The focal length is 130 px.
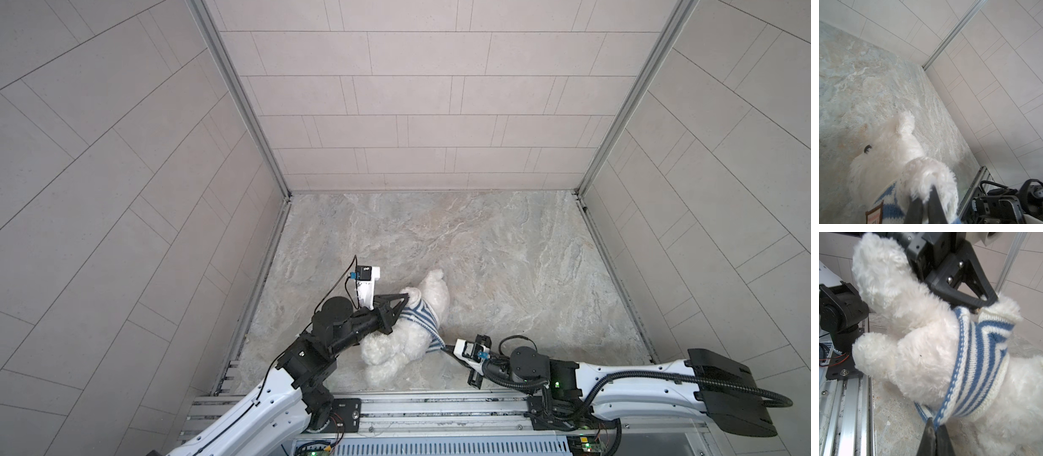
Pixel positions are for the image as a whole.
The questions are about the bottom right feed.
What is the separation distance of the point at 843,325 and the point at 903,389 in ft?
0.785

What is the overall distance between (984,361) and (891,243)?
0.148m

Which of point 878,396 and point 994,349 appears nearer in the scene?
point 994,349

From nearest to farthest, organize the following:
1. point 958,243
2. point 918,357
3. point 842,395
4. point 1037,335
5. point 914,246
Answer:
point 918,357 < point 914,246 < point 958,243 < point 842,395 < point 1037,335

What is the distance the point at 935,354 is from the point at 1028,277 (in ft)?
2.628

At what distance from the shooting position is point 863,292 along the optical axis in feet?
0.430

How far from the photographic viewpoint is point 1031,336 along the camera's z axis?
634 mm

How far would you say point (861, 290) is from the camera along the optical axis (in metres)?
0.131

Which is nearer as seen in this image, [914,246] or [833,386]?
[914,246]

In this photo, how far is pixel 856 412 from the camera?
0.235 m

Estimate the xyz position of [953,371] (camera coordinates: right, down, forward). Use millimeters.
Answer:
(15, 17, 82)

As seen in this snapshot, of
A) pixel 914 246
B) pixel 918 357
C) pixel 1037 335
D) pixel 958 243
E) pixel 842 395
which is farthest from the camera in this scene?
pixel 1037 335

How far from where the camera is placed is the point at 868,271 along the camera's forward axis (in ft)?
0.414

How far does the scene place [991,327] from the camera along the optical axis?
0.441 feet

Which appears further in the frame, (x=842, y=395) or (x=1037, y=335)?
(x=1037, y=335)

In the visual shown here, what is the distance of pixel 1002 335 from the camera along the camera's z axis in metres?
0.134

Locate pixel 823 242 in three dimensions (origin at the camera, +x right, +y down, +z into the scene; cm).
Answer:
(-36.3, -32.2, 45.7)

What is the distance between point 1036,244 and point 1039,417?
0.815 metres

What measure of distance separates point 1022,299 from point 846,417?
846 millimetres

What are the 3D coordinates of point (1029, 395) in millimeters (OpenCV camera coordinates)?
(81, 40, 100)

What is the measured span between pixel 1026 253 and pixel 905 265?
801mm

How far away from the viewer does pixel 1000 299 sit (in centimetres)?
15.0

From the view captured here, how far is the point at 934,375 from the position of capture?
0.287ft
